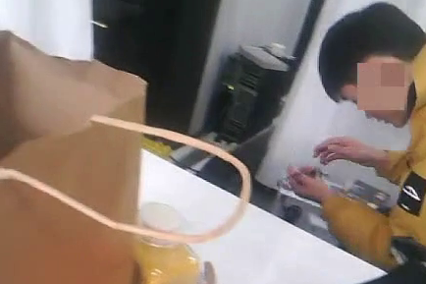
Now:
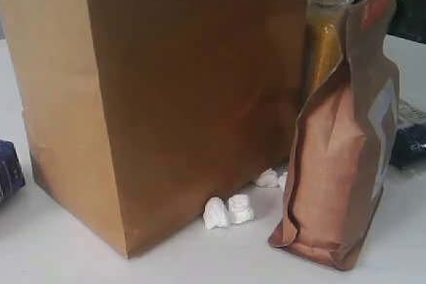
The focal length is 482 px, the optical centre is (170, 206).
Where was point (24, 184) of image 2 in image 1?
out of view
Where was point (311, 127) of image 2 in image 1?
out of view
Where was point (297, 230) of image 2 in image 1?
out of view
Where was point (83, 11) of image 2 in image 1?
out of view
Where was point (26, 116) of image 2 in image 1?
out of view
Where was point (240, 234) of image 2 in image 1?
out of view
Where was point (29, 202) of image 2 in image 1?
out of view
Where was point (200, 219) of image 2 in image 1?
out of view
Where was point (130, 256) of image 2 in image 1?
out of view
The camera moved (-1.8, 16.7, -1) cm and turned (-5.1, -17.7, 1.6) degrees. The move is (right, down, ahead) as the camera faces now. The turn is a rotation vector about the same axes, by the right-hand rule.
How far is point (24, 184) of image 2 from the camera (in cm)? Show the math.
Same point in image 1: out of view, so can't triangulate
Depth ~ 43.4 cm
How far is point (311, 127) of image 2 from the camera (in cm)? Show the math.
Same point in image 1: out of view, so can't triangulate
Depth ~ 30.7 cm
